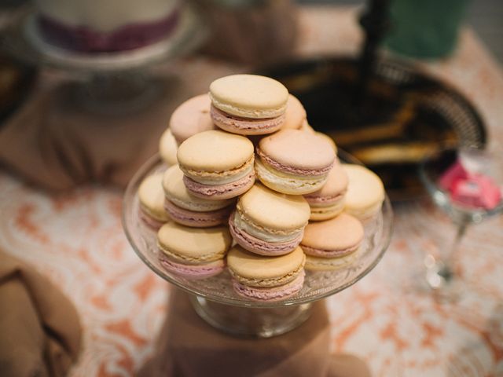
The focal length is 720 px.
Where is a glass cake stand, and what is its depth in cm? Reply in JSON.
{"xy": [222, 290], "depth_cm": 43.3}
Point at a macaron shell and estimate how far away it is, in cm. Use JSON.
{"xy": [249, 96], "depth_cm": 42.3}
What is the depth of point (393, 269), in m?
0.59
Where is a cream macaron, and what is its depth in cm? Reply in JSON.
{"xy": [294, 162], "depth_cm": 41.5}
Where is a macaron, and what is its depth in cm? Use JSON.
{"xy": [269, 221], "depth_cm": 40.8}
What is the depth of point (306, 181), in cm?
42.3
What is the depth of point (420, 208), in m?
0.65
